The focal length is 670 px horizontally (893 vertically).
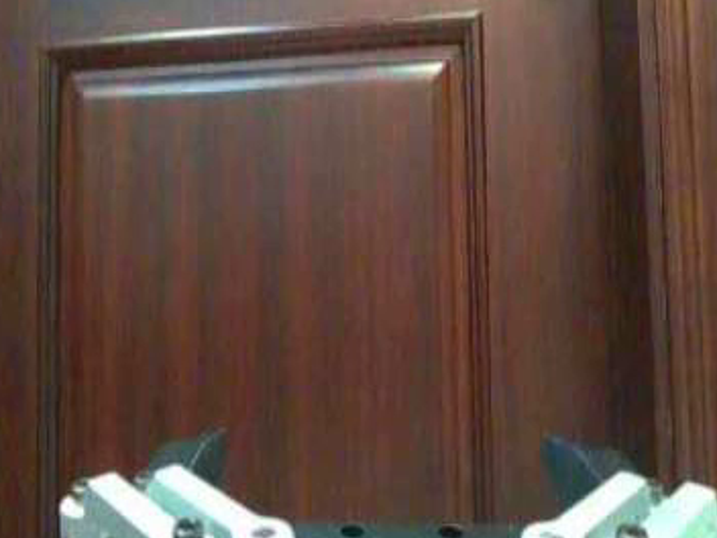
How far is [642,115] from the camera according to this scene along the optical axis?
0.536m

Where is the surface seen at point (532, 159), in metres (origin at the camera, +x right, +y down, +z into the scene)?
(0.165, -0.078, 0.630)

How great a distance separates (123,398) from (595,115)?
50.1 centimetres

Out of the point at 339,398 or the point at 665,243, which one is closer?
the point at 665,243

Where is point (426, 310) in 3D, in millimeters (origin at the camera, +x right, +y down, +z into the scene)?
(64, 29, 635)

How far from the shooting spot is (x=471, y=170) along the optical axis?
2.084ft

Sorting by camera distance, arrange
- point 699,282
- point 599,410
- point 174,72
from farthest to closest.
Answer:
point 174,72, point 599,410, point 699,282

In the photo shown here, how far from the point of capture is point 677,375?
1.665 ft

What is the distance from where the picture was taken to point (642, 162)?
1.761 ft

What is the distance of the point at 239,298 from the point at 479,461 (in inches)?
10.14

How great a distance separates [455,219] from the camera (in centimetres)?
63.5

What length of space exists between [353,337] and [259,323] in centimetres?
9.2

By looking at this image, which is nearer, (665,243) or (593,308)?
(665,243)

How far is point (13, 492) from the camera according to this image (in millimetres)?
666

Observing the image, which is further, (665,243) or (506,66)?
(506,66)

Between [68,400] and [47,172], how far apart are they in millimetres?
175

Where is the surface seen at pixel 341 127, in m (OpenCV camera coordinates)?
(-0.018, -0.105, 0.648)

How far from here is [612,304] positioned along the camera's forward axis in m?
0.601

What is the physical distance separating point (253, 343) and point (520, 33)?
34.3cm

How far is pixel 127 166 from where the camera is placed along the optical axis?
0.666 m

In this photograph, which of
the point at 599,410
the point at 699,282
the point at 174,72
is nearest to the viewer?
the point at 699,282

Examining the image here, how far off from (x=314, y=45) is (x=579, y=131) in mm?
263

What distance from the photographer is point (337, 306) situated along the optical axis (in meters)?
0.643
